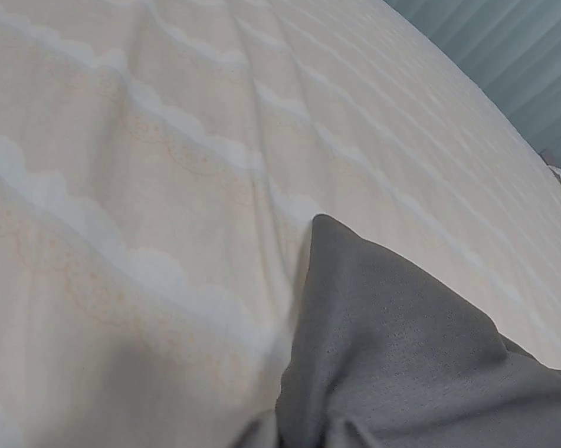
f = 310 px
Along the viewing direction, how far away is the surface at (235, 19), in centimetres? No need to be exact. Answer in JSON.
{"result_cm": 24}
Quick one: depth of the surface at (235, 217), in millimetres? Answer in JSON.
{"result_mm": 136}
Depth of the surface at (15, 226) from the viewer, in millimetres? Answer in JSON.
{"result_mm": 88}
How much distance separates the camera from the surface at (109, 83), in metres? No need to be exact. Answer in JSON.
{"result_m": 0.14}
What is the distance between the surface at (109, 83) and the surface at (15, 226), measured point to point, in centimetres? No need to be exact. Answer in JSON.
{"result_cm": 9}
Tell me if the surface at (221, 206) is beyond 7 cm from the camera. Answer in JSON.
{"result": true}
